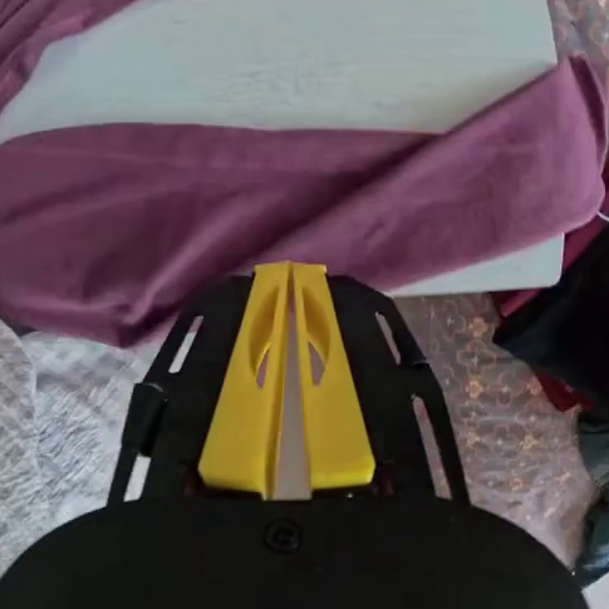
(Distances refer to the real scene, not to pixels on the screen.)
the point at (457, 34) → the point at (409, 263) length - 15 cm.
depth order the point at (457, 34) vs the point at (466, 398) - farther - The point at (466, 398).
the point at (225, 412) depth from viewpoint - 7 cm.
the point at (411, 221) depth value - 20 cm.
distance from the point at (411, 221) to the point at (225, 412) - 17 cm.
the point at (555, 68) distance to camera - 16 cm.
